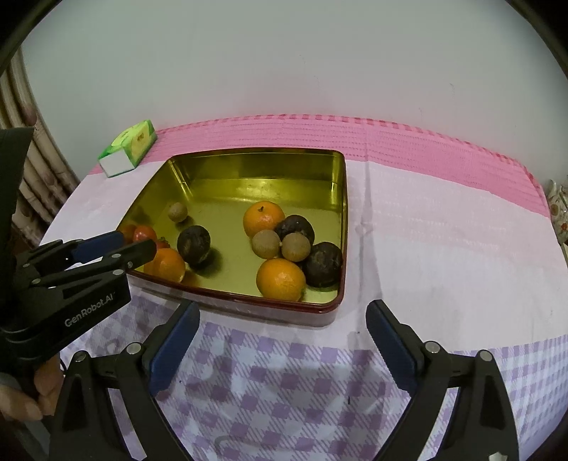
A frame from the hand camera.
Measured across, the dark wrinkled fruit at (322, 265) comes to 3.3 cm.
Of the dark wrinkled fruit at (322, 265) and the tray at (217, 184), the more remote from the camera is the tray.
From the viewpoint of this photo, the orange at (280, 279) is 16.0 cm away.
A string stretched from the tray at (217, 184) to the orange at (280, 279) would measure 18.6 cm.
